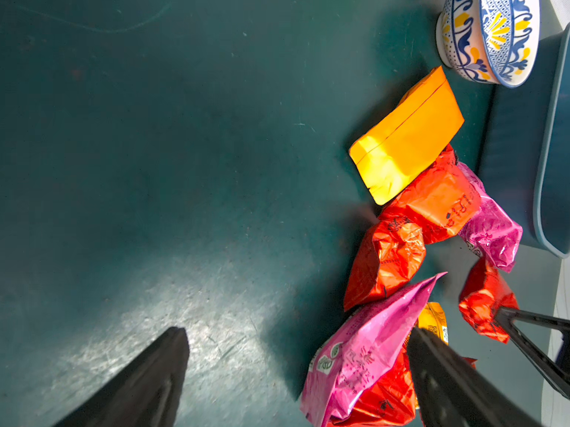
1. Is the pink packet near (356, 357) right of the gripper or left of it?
Right
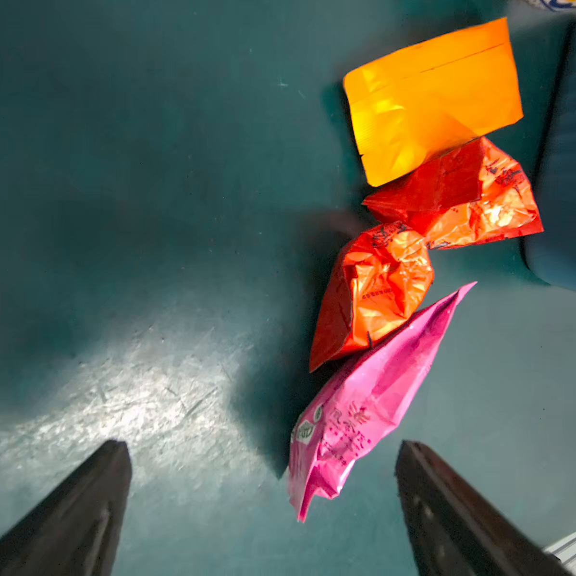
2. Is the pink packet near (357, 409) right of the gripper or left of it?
Right
